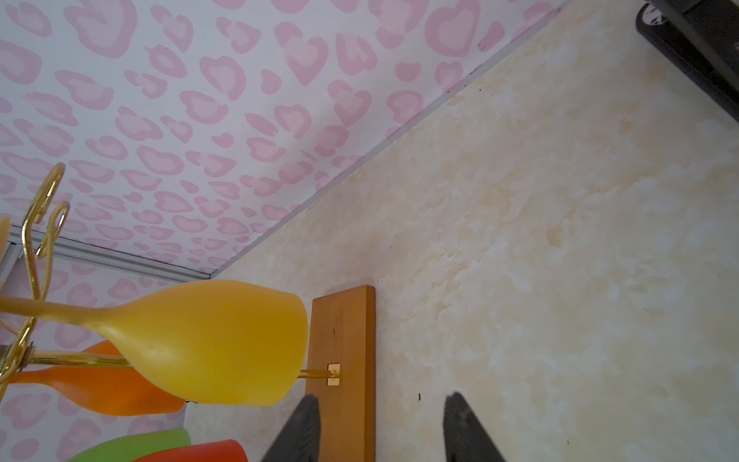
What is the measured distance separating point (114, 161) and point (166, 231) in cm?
22.4

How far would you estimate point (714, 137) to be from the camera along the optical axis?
23.9 centimetres

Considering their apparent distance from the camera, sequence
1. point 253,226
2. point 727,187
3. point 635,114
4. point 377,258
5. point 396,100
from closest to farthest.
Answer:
point 727,187 < point 635,114 < point 377,258 < point 396,100 < point 253,226

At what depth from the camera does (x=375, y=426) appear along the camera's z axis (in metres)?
0.371

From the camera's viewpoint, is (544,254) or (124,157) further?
(124,157)

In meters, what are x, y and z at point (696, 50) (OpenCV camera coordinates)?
(0.273, -0.142, 0.254)

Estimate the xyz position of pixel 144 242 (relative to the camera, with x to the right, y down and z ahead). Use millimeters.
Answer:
(-554, 26, 787)

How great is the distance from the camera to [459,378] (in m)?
0.321

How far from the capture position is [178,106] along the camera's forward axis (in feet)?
1.604

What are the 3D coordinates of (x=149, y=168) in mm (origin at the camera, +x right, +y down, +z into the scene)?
(-405, -108, 588)

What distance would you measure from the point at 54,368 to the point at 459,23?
0.566 m

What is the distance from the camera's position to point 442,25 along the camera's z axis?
40.8 cm

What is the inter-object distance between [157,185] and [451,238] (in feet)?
1.902

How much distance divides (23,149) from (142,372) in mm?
596

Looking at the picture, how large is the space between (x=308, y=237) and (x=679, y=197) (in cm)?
51.8

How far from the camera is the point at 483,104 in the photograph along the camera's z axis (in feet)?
1.338

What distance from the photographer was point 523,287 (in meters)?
0.305

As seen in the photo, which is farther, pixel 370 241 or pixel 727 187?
pixel 370 241

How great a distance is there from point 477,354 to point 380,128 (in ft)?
1.225

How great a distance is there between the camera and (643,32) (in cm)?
29.4

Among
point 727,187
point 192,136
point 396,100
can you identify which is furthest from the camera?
point 192,136

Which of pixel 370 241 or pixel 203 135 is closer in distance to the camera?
pixel 370 241

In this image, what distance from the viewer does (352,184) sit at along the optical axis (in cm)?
55.9
